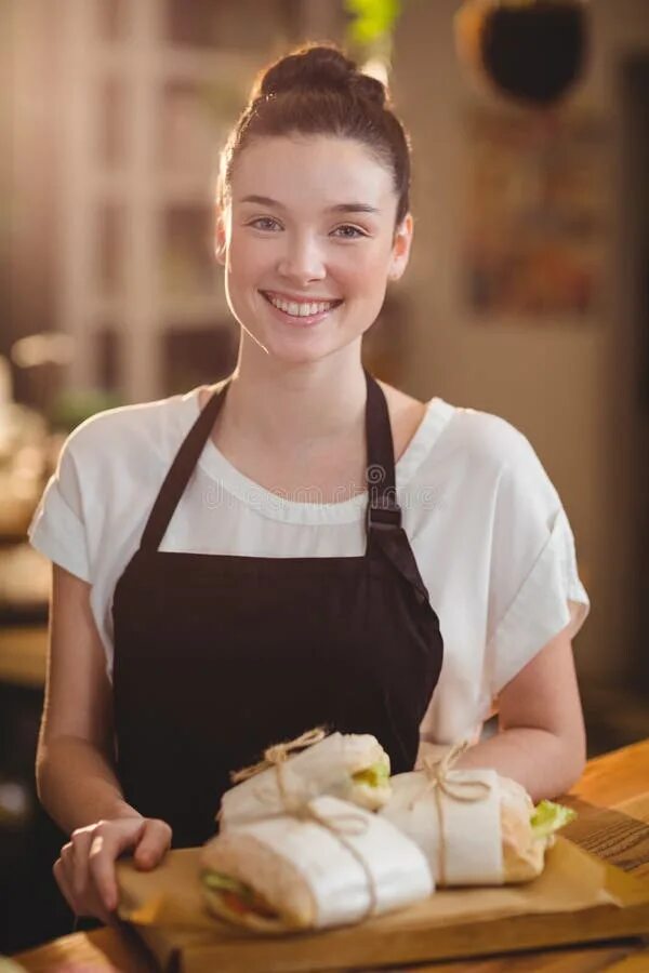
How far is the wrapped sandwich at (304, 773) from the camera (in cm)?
149.5
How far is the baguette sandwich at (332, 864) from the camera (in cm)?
141.3
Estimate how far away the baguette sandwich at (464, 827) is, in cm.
147.8
